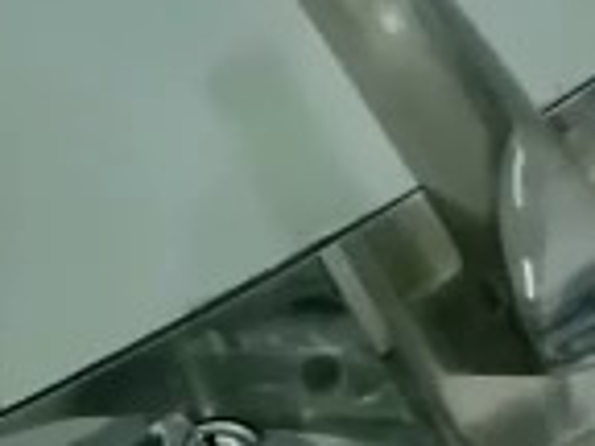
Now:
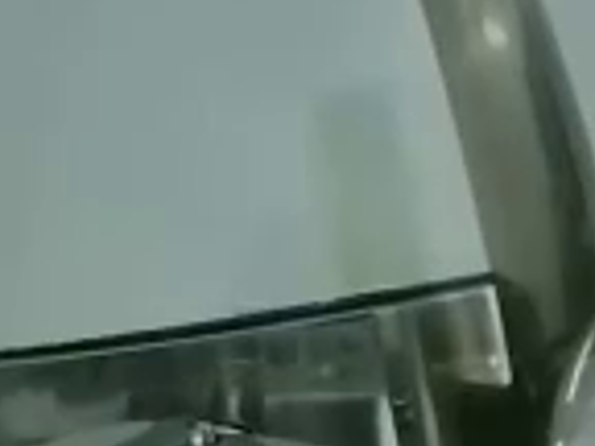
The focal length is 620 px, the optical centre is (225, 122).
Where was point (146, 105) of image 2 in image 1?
[52, 130]
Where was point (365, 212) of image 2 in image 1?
[282, 160]
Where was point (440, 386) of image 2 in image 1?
[410, 297]
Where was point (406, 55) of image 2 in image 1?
[283, 2]
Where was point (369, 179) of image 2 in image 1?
[282, 127]
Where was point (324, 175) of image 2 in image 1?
[237, 137]
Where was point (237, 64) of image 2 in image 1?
[126, 64]
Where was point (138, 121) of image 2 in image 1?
[49, 148]
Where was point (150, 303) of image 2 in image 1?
[108, 314]
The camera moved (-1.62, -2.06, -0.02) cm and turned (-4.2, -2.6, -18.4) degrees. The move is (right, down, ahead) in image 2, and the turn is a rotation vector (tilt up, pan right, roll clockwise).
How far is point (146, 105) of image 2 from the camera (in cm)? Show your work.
In image 1: (52, 130)
Lens distortion: small
Without the rotation = (52, 130) rotated by (4.2, 2.6, 18.4) degrees = (94, 35)
Disparity in y = 35 − 105 = -70 px
Pixels from centre = 35 − 122 = -87 px
Depth = (focal length × move down − pixels from centre × move ahead) ÷ disparity = (620 × (-2.06) − (-87) × (-0.02)) ÷ (-70) = (-1277.2 − 1.74) ÷ (-70) = -1278.94 ÷ (-70) = 18.3 cm
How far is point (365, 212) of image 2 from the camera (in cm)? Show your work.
In image 1: (282, 160)
Lens distortion: small
Without the rotation = (282, 160) rotated by (4.2, 2.6, 18.4) degrees = (302, 136)
Disparity in y = 136 − 212 = -76 px
Pixels from centre = 136 − 122 = 14 px
Depth = (focal length × move down − pixels from centre × move ahead) ÷ disparity = (620 × (-2.06) − 14 × (-0.02)) ÷ (-76) = (-1277.2 − (-0.28)) ÷ (-76) = -1276.92 ÷ (-76) = 16.8 cm
